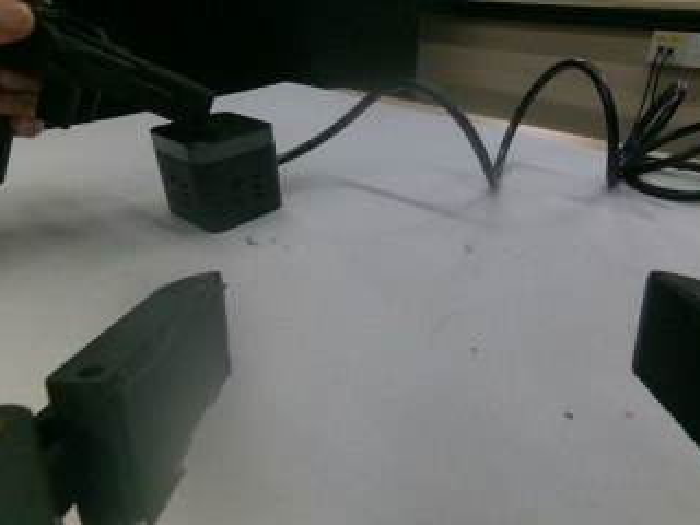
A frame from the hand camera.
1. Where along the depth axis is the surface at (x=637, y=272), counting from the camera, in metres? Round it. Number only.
0.24
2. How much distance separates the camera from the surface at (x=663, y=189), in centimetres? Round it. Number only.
31
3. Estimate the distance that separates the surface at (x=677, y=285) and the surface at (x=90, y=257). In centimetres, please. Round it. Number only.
29
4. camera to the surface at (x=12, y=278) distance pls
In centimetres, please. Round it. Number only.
27
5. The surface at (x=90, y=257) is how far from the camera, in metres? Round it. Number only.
0.29
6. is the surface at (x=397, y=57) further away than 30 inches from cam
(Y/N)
Y
